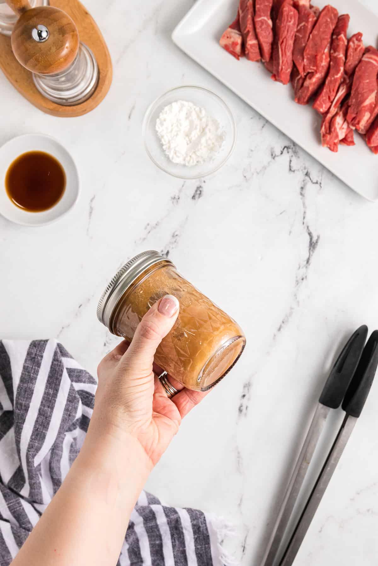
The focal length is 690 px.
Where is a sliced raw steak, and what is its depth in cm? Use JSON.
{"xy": [344, 84], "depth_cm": 69.7}
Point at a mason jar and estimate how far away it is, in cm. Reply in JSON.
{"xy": [191, 329], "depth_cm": 53.8}
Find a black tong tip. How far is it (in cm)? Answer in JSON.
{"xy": [344, 369], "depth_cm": 68.7}
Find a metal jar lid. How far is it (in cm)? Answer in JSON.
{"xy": [125, 282], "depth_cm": 54.4}
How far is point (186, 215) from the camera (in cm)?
71.4
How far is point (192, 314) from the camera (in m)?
0.54
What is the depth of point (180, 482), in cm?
72.6
